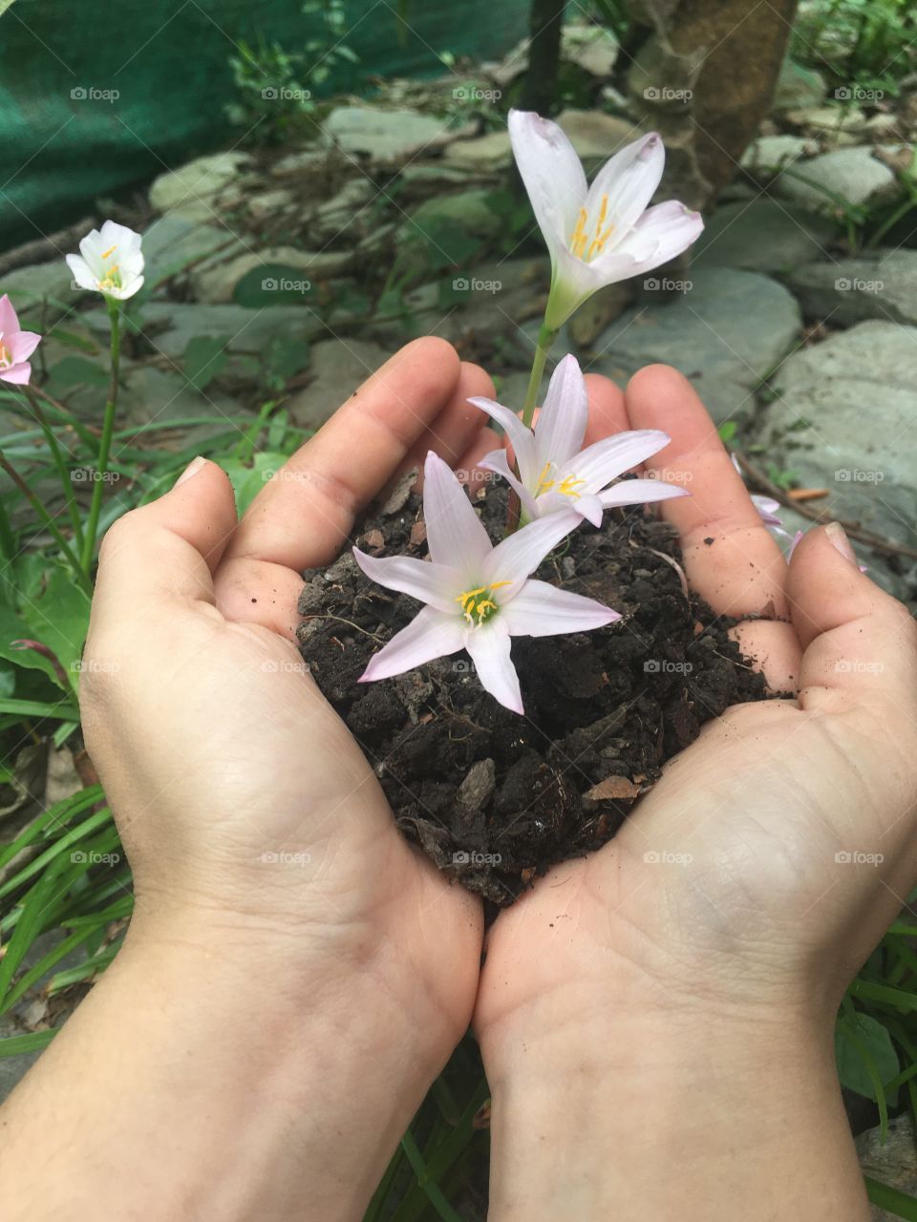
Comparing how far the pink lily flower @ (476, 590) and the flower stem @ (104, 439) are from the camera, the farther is the flower stem.
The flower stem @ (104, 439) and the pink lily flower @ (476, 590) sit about 15.0 centimetres from each other.
